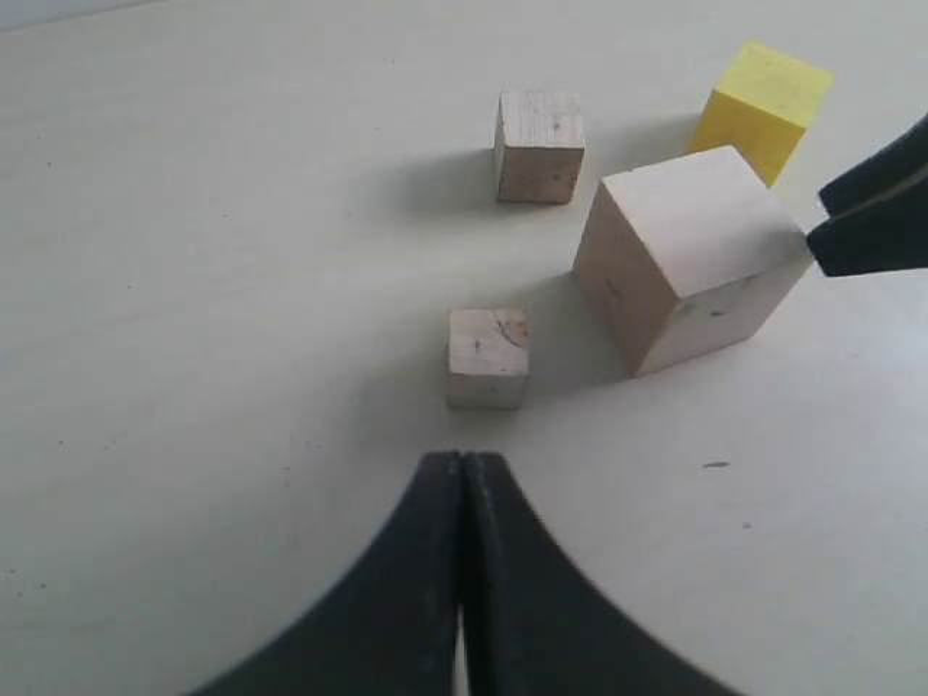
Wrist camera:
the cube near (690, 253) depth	342mm
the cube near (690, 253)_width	113mm
